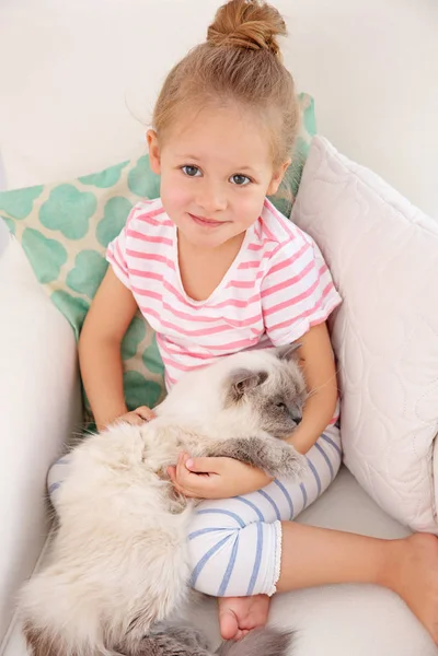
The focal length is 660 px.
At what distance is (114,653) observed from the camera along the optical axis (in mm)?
871

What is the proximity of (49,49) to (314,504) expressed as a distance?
0.94 metres

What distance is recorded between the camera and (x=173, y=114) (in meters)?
0.96

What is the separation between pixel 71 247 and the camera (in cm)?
123

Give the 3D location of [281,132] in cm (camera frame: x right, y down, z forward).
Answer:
(9, -29, 98)

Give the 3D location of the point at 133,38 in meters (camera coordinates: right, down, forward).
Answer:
(-0.16, -0.53, 1.20)

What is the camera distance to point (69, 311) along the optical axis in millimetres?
1223

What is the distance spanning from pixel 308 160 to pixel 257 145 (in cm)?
28

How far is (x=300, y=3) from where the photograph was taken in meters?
1.17

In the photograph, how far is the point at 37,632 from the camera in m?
0.88

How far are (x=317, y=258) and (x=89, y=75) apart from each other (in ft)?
1.78

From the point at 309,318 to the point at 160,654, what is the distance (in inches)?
21.3

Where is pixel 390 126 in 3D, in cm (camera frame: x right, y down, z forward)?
(31, -37, 119)

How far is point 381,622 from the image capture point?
912mm

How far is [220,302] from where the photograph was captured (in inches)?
43.9

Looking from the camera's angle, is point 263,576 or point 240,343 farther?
point 240,343

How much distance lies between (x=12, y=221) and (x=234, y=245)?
42 centimetres

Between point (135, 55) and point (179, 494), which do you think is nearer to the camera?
point (179, 494)

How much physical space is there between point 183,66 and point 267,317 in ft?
1.37

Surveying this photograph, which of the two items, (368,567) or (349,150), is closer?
(368,567)

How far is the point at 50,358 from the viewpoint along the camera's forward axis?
1.14 m
